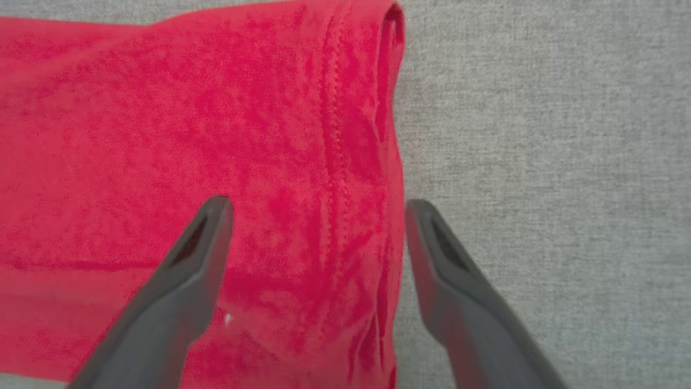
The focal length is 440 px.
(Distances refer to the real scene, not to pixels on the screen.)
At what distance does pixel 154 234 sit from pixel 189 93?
5.1cm

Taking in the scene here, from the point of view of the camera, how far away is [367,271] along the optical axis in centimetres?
13.5

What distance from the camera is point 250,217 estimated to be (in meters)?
0.143

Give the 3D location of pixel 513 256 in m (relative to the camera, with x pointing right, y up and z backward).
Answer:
(0.053, -0.020, -0.145)

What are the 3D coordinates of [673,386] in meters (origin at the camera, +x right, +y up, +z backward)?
(0.102, -0.059, -0.144)

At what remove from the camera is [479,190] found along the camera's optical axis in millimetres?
145

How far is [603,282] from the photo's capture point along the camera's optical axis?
0.472 feet

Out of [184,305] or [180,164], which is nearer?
[184,305]

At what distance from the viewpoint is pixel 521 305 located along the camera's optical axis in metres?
0.146

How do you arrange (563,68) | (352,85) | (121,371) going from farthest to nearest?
(563,68) → (352,85) → (121,371)

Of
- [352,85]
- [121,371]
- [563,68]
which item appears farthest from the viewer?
[563,68]

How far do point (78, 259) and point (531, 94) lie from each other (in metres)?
0.168

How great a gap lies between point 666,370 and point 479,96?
103 mm

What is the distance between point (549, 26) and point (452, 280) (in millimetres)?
106

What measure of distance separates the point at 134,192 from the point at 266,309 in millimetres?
62

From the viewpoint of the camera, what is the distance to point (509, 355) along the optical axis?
0.070 metres

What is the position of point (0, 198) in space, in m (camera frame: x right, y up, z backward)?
(-0.132, -0.002, -0.152)

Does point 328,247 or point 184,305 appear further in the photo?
point 328,247

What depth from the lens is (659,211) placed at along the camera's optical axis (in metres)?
0.143

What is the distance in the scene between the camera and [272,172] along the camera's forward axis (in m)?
0.140

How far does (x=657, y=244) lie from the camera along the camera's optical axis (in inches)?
5.62

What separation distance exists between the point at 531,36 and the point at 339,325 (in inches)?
4.42
